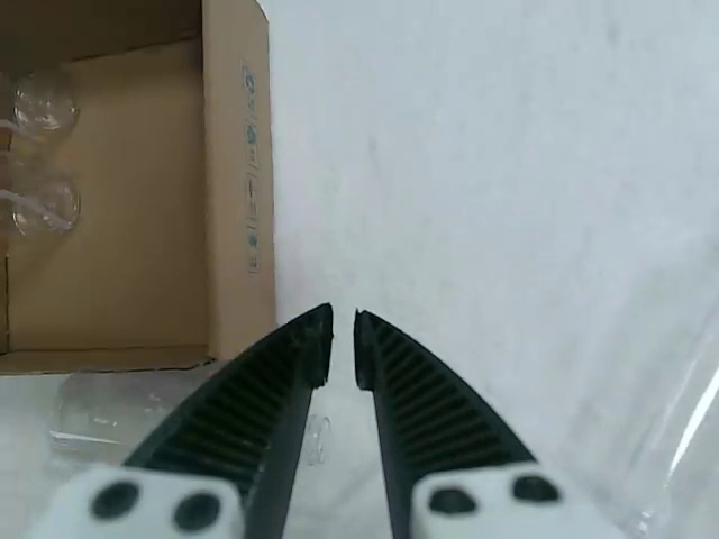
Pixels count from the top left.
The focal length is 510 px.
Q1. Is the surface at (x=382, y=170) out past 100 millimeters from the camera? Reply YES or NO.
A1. YES

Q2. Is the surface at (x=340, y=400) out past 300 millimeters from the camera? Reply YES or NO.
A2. NO

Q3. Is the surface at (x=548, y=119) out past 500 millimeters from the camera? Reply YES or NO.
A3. NO

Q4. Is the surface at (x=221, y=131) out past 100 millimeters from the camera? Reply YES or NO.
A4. YES

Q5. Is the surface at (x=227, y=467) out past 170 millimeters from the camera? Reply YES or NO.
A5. NO

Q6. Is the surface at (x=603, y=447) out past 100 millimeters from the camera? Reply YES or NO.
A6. YES

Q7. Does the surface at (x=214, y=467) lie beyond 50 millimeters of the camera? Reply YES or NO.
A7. YES

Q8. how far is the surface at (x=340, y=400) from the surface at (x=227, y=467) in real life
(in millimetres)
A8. about 142 millimeters

